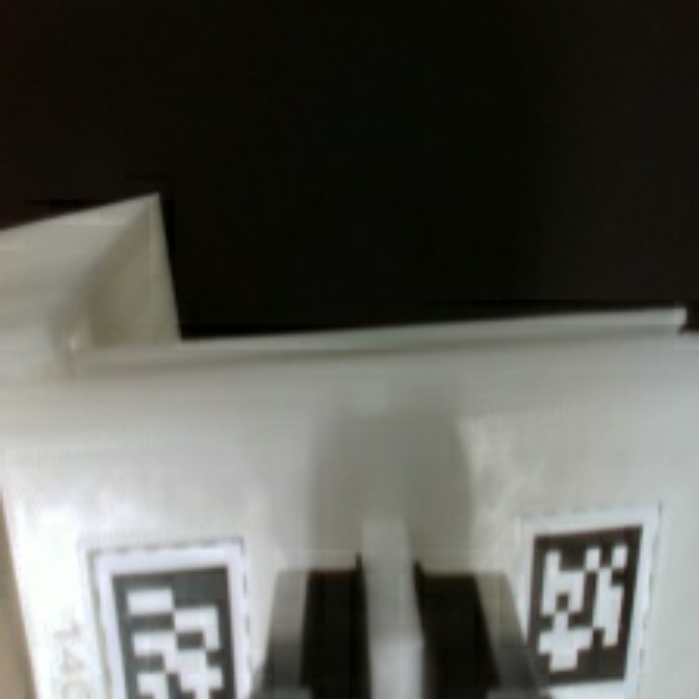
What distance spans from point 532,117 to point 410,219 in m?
0.036

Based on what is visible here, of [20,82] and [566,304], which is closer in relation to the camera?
[20,82]

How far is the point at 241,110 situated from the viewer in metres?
0.127

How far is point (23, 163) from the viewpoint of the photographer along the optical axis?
4.95 inches

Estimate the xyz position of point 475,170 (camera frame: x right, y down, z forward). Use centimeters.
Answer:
(3.3, -2.7, 13.4)

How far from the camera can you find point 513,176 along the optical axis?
13.5 cm

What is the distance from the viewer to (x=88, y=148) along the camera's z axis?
12.6 centimetres

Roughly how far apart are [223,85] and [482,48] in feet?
0.219

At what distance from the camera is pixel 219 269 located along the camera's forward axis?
0.135 m

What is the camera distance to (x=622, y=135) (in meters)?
0.135

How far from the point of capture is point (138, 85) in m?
0.124

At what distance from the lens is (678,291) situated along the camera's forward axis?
0.476ft

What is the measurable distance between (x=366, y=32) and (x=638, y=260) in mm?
86

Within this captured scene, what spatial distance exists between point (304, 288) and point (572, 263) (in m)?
0.077

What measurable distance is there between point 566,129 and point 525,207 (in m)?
0.015

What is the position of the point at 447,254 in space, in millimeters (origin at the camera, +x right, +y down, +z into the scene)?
(26, -14, 138)

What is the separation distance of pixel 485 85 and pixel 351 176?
3.8 cm

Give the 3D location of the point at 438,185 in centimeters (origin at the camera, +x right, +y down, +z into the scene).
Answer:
(2.3, -2.4, 13.4)

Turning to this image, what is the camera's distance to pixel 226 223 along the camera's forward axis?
0.132 metres
